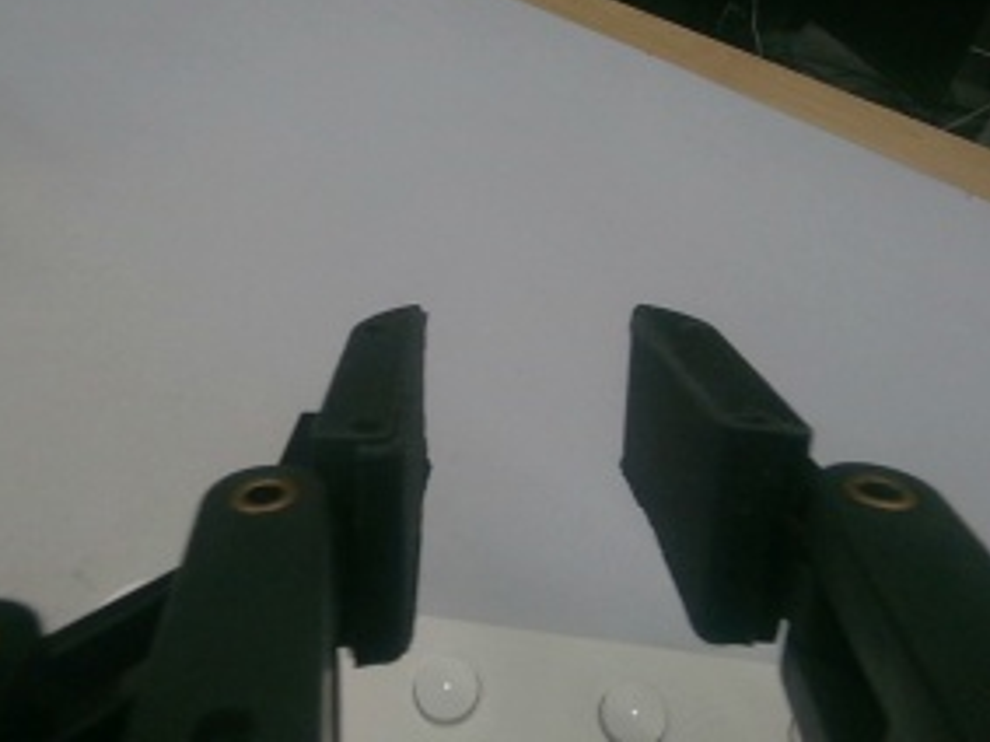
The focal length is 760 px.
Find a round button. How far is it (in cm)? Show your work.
Location: (446, 684)
Opposite edges: (414, 691), (477, 691)
Size in pixels = 477 - 414 = 63 px
Physical size ≈ 1.4 cm
Distance from the camera = focal length * physical size / size in pixels = 760 * 1.4 / 63 = 16.9 cm
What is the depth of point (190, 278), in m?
0.31
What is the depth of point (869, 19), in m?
1.70
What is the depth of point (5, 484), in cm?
23.8
